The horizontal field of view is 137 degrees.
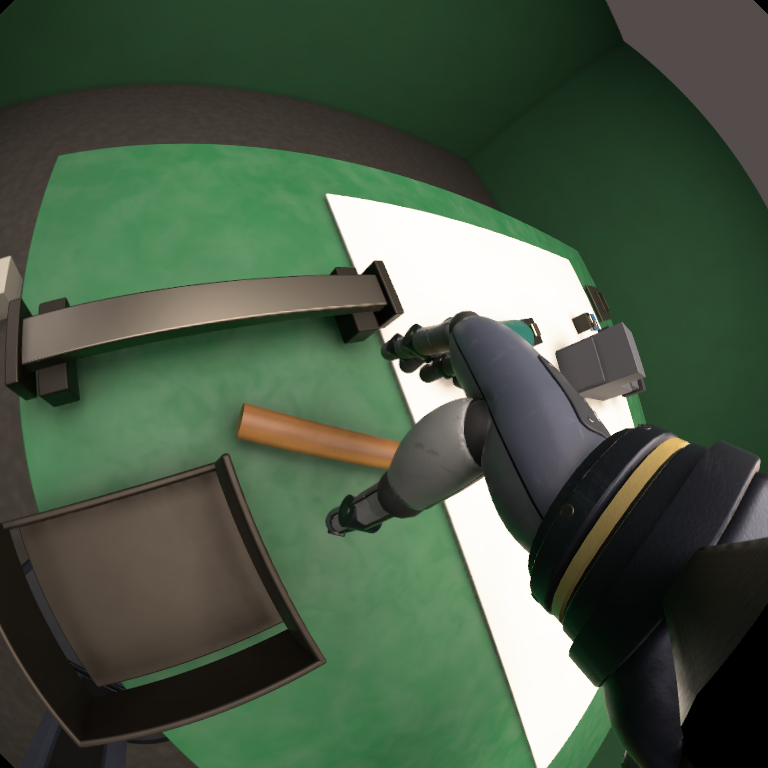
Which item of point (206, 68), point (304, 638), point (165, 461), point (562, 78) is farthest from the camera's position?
point (562, 78)

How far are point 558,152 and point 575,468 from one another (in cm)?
346.5

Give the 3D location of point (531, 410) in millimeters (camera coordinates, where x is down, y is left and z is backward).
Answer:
(7, -41, -82)

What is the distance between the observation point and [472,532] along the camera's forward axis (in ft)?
1.067

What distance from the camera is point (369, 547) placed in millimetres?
261

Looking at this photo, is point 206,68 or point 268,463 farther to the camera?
point 206,68

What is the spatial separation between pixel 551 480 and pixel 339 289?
235mm

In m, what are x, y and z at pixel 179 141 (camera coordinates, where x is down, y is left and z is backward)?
(-1.189, 1.002, -1.026)

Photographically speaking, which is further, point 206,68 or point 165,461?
point 206,68

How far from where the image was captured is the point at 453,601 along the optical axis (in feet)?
0.950

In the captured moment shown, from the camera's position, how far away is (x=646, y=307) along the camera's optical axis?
6.648 feet

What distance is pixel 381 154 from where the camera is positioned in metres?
1.922

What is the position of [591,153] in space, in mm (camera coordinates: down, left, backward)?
(-2091, -1882, -1948)

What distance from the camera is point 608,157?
1845mm

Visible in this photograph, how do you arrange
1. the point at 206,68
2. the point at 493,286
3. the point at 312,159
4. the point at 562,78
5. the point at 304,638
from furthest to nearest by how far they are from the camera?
1. the point at 562,78
2. the point at 206,68
3. the point at 493,286
4. the point at 312,159
5. the point at 304,638

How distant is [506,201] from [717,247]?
6.949 feet

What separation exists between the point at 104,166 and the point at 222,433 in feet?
1.103

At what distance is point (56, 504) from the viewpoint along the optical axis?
5.08 inches

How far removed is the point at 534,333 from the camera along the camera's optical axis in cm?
44.9

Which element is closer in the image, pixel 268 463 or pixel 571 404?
pixel 571 404

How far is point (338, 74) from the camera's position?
152.5cm

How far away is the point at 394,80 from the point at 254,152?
247.7 centimetres

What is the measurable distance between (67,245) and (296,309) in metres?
0.240
